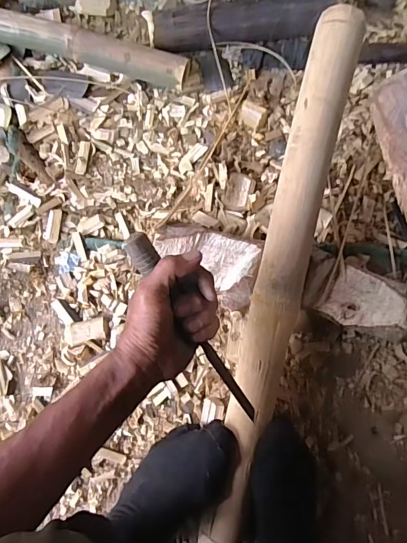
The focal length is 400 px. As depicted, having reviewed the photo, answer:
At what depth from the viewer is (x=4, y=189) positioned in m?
0.57

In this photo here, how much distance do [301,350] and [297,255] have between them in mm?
148

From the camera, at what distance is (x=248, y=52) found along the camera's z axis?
595mm

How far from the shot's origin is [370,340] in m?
0.57

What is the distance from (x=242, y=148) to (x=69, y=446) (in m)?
0.45

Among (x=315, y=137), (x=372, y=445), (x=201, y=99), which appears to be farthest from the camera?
(x=201, y=99)

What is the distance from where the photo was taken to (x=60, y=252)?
0.56 m

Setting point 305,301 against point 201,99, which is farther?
point 201,99

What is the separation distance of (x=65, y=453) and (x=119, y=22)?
2.029 ft

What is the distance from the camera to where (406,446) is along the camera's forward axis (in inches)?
21.43

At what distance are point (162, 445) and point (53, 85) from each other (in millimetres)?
542

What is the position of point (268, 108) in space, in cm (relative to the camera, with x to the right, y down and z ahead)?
(9.3, -24.0, 60.5)

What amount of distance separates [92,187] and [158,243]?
155 mm

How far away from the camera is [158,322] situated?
364mm

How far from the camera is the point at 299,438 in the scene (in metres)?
0.52

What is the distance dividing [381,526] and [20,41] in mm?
817

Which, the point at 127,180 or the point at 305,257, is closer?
the point at 305,257

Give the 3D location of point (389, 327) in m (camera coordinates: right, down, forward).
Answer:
(0.218, 0.066, 0.506)

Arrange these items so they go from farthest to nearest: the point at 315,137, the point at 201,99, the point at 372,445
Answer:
1. the point at 201,99
2. the point at 372,445
3. the point at 315,137

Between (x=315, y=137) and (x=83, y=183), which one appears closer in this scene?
(x=315, y=137)

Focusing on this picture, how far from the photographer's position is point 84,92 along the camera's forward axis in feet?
1.95

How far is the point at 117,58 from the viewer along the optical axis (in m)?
0.56

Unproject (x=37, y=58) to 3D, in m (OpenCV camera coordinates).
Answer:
(-0.261, -0.333, 0.603)
